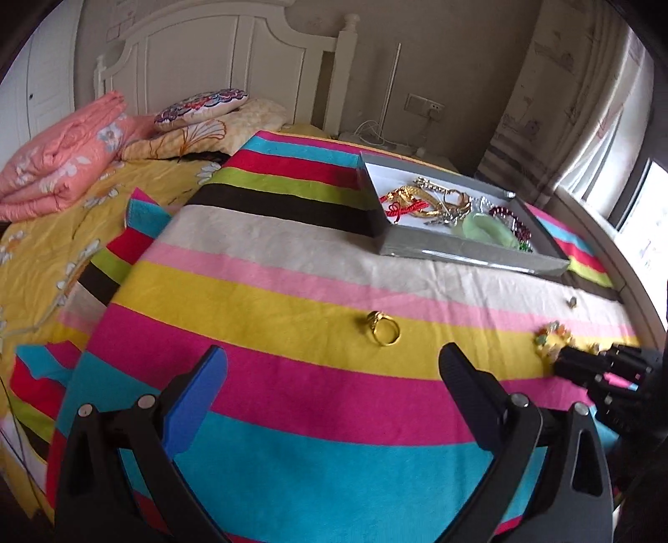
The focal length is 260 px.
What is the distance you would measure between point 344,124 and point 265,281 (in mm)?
1070

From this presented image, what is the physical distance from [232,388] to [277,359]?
0.032 metres

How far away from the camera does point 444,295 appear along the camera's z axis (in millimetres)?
199

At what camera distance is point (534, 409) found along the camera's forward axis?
55mm

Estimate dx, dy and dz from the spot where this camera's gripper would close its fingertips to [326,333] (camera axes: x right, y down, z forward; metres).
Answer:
(-0.004, 0.002, 0.029)

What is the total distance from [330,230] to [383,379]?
141 mm

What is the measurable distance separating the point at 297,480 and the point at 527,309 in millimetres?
250

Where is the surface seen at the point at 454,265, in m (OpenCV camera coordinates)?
(0.117, -0.009, 0.228)

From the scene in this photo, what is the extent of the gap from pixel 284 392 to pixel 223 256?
0.382 feet

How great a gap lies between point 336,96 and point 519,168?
78.0 centimetres

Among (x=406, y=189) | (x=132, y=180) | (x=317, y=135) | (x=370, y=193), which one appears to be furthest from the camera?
(x=317, y=135)

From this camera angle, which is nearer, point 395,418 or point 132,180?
point 395,418

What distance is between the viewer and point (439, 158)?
3.253 feet

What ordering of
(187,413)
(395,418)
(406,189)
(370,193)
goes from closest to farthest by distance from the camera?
(187,413), (395,418), (370,193), (406,189)

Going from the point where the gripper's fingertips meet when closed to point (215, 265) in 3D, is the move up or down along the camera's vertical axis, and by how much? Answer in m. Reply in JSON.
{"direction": "up", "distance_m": 0.042}

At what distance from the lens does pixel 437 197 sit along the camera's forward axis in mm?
323

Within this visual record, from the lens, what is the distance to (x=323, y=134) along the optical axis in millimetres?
941

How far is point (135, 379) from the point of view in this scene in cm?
11.1

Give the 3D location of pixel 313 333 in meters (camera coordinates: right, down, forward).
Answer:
(-0.012, 0.036, 0.158)

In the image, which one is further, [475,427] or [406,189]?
[406,189]

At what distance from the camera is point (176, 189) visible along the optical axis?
55.5 cm

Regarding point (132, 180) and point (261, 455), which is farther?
point (132, 180)

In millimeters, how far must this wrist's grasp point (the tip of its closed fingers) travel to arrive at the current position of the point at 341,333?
31

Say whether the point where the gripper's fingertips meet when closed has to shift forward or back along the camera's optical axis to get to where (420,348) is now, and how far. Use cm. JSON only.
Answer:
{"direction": "forward", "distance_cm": 3.1}

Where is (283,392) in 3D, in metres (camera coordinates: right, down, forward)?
(-0.027, 0.064, 0.129)

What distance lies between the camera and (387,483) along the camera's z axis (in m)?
0.099

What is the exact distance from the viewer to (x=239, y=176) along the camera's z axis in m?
0.281
